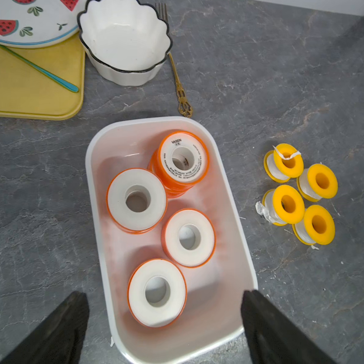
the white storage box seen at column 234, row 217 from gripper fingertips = 0.173 m.
